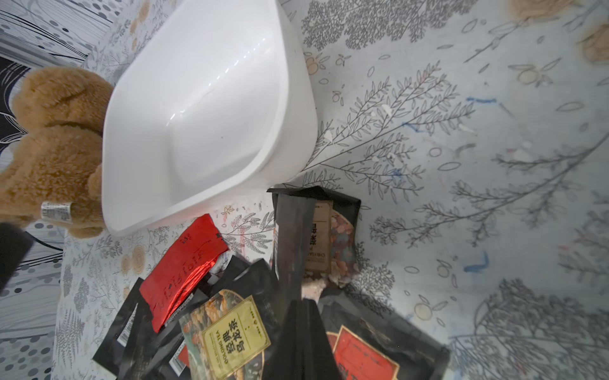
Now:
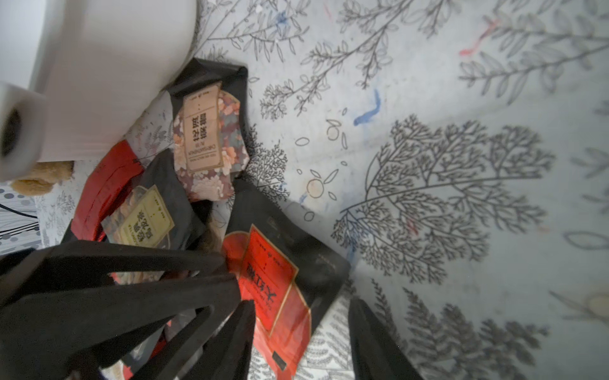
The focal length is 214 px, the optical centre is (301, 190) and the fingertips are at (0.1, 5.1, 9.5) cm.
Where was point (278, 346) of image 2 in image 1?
out of view
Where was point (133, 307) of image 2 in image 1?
out of view
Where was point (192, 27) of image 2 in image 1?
[310, 154]
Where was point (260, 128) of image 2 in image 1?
[368, 246]
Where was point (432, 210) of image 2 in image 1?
[539, 358]
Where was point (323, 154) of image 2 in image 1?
[432, 285]
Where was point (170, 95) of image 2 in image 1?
[271, 192]
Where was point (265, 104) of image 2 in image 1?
[374, 229]
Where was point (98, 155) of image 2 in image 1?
[179, 223]
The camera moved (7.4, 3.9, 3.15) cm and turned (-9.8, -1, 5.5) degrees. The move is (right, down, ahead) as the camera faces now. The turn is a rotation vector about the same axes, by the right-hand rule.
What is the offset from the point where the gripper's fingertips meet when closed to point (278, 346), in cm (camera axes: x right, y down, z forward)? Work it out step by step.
Same point in image 1: out of view, so can't triangulate
Depth ≈ 11.7 cm
Right of the camera ≈ -1.3 cm
Down from the camera ≈ 8.0 cm
From the fingertips = (right, down, depth) - fingertips = (-1.3, 8.0, 11.7) - (0.1, 5.1, 9.5) = (-1.4, 2.9, 2.2) cm
Between the fingers? no
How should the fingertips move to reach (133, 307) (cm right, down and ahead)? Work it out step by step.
Same point in image 1: out of view, so can't triangulate
Depth ≈ 8.0 cm
Right of the camera ≈ -6.4 cm
Down from the camera ≈ 4.1 cm
From the fingertips = (right, down, depth) - fingertips = (-6.4, 4.1, 8.0) - (0.1, 5.1, 9.5) = (-6.5, -1.0, -1.5) cm
Between the fingers? no
